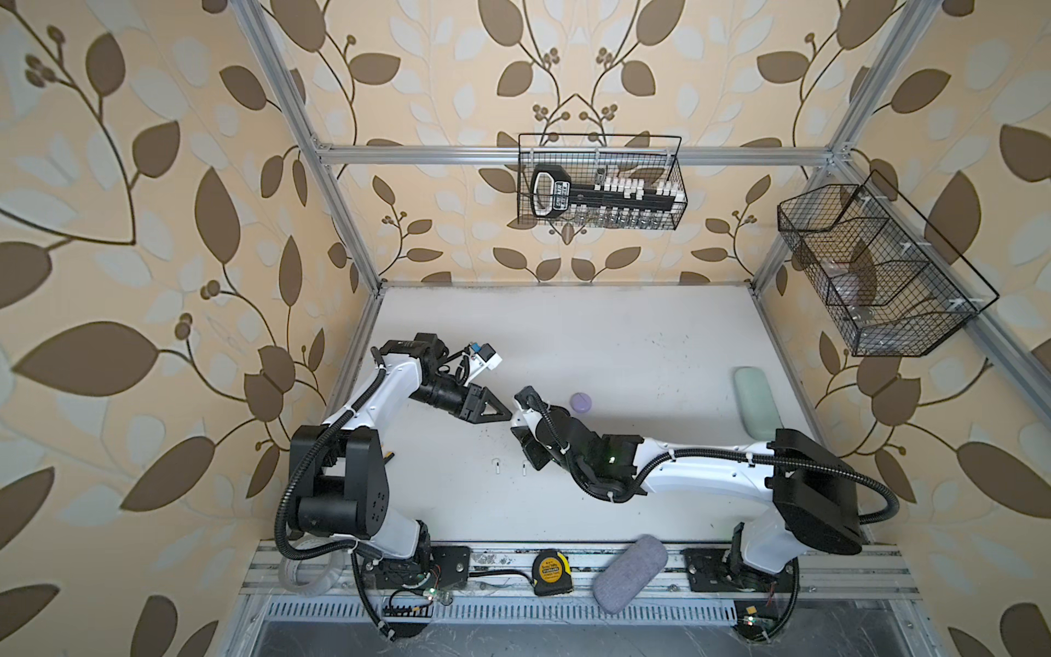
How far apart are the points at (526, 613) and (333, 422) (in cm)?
50.6
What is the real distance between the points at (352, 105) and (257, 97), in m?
0.17
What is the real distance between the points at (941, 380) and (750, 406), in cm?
32.8
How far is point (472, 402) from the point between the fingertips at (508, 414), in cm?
9.7
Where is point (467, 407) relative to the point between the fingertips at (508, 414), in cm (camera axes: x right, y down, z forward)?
-6.7, -2.9, -7.5
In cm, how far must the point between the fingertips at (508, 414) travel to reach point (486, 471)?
18.4
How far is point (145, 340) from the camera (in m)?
0.56
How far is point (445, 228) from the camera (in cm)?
111.0
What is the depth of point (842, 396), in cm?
92.8
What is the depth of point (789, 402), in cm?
97.7
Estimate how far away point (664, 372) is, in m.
1.04
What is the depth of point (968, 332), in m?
0.62
